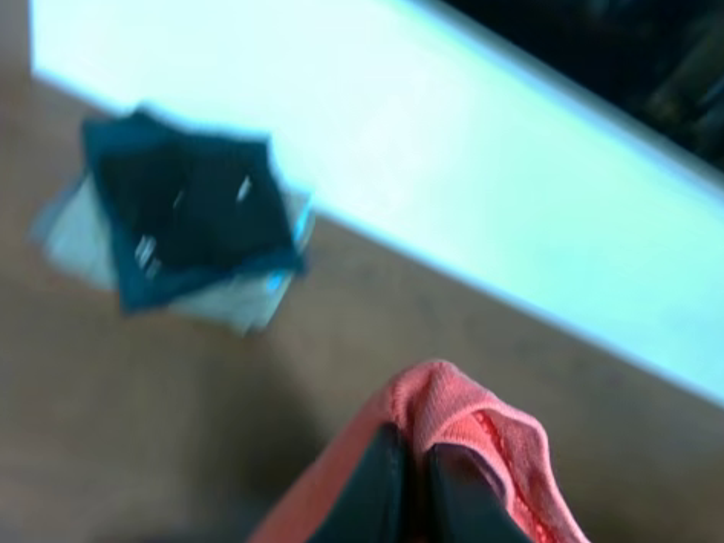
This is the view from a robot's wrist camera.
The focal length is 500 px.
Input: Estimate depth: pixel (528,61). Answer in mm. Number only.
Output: 723
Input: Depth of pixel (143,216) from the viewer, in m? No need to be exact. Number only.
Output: 0.62
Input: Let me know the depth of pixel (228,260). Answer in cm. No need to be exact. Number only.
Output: 66
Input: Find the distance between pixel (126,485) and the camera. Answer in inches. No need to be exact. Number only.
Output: 21
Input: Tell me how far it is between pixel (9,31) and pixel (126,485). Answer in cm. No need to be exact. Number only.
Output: 67
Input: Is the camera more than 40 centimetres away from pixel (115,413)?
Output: yes
